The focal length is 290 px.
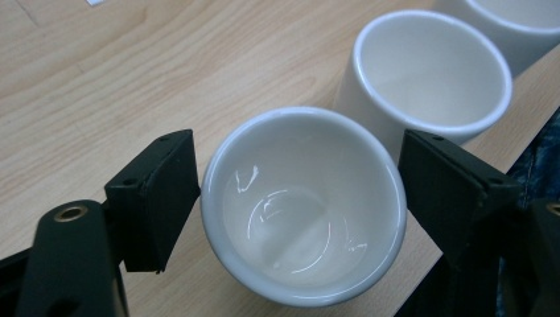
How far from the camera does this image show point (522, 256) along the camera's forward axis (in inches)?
2.53

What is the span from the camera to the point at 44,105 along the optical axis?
17.8cm

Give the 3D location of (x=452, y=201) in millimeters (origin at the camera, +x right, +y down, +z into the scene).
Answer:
(47, 12, 78)

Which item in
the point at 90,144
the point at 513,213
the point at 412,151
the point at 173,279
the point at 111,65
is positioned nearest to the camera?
the point at 513,213

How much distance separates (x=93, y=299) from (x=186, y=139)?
0.06 meters

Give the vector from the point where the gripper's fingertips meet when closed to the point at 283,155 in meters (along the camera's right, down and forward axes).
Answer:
(-0.004, 0.003, 0.002)

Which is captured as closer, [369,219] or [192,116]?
[369,219]

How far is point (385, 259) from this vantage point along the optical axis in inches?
3.28

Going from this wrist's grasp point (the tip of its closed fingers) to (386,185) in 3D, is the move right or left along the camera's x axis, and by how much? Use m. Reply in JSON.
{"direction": "right", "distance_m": 0.031}

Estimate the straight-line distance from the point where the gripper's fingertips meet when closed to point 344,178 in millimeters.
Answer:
23

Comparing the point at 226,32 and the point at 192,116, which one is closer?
the point at 192,116

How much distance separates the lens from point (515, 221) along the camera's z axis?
6.8 cm

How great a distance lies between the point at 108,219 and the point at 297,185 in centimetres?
7.0

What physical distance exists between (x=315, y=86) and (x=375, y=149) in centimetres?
10.5

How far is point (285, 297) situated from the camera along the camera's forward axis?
3.20 inches

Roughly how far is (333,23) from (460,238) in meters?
0.19

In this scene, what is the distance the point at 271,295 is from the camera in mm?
81

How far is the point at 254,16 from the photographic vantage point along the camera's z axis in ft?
0.71

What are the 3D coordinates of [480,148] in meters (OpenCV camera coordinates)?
(0.126, -0.006, 0.180)

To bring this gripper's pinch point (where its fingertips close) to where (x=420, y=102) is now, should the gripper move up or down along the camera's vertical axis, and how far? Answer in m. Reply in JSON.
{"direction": "up", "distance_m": 0.023}

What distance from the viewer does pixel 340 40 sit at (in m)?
0.21

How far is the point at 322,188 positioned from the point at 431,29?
0.09m

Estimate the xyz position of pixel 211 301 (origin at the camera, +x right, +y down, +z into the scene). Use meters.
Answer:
(-0.033, 0.069, 0.137)

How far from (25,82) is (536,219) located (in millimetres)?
260

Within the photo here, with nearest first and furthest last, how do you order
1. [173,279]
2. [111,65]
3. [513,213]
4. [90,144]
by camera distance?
[513,213] → [173,279] → [90,144] → [111,65]

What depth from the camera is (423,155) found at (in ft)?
0.29

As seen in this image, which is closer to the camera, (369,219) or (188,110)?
(369,219)
